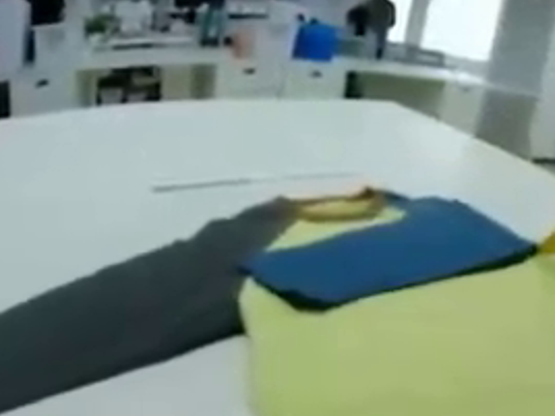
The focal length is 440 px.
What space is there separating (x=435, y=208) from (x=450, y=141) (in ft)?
1.455

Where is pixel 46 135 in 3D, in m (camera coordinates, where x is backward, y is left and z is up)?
(-0.790, 0.474, 0.151)

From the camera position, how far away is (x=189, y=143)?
72.9 cm

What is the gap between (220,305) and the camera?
323 mm

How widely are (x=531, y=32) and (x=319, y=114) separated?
384.4 cm

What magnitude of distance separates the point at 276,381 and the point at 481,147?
31.43 inches

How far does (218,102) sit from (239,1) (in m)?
5.541

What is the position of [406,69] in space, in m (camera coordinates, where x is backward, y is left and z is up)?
(-2.984, -0.882, 1.021)

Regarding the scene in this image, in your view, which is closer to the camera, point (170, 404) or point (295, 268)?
point (170, 404)

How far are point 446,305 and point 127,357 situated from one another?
9.66 inches

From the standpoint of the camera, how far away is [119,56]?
8.009 feet

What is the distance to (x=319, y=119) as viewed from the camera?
3.156 feet

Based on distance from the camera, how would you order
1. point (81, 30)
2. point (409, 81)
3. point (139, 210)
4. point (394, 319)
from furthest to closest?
1. point (409, 81)
2. point (81, 30)
3. point (139, 210)
4. point (394, 319)

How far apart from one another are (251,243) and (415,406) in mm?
225

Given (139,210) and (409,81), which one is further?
(409,81)

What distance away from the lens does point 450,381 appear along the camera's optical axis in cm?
24.7

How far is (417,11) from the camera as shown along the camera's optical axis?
562.3 cm

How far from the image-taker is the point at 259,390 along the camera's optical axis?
0.811 ft

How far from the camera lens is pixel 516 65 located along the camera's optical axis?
3.837m

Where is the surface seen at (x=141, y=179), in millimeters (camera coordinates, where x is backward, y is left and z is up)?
(-574, 185, 41)

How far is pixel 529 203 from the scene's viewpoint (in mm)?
574

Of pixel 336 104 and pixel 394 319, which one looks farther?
pixel 336 104

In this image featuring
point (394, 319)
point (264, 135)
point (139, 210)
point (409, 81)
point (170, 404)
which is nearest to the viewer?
point (170, 404)
